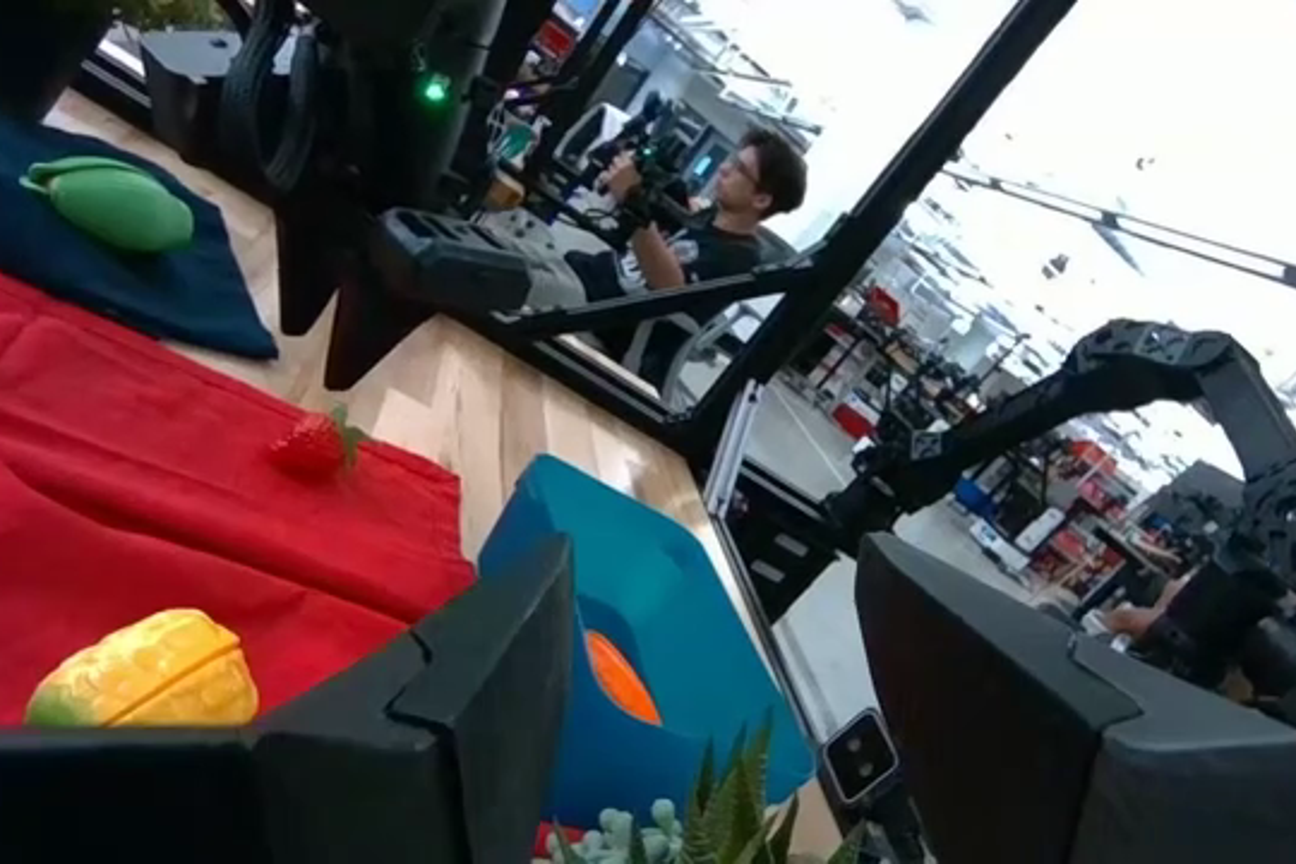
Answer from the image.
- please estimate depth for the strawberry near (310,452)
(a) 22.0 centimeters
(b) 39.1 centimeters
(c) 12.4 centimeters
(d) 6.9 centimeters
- (b) 39.1 centimeters
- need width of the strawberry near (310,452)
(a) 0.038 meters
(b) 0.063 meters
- (a) 0.038 meters
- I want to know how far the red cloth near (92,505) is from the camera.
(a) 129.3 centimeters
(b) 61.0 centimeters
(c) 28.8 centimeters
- (c) 28.8 centimeters
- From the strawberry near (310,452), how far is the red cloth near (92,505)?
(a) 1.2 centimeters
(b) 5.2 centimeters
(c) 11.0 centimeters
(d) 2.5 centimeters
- (c) 11.0 centimeters
